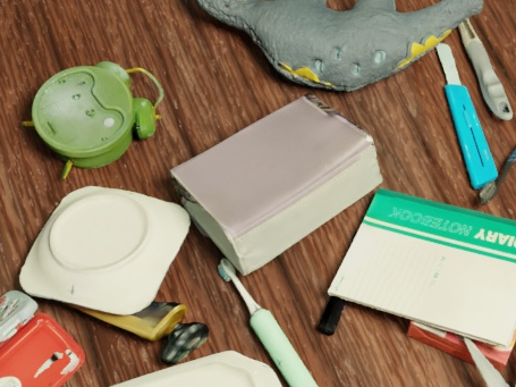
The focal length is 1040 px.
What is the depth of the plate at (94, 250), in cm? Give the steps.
Edges: (39, 234), (172, 264)
True span parallel to the image plane: about 15.0 cm
Apparent span = sqrt((172 - 39)^2 + (264 - 234)^2) = 136 px
Distance = focal length * true span / apparent span = 1040 * 15.0 / 136 = 114.7 cm
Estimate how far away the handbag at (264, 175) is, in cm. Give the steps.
Edges: (200, 231), (357, 126)
True span parallel to the image plane: about 21.4 cm
Apparent span = sqrt((357 - 200)^2 + (231 - 126)^2) = 189 px
Distance = focal length * true span / apparent span = 1040 * 21.4 / 189 = 117.8 cm
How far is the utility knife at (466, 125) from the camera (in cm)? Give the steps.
Edges: (442, 42), (486, 185)
True span parallel to the image plane: about 18.2 cm
Apparent span = sqrt((486 - 442)^2 + (185 - 42)^2) = 150 px
Distance = focal length * true span / apparent span = 1040 * 18.2 / 150 = 126.2 cm
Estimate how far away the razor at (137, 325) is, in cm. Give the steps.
Edges: (75, 307), (171, 365)
True span parallel to the image plane: about 12.2 cm
Apparent span = sqrt((171 - 75)^2 + (365 - 307)^2) = 112 px
Distance = focal length * true span / apparent span = 1040 * 12.2 / 112 = 113.3 cm
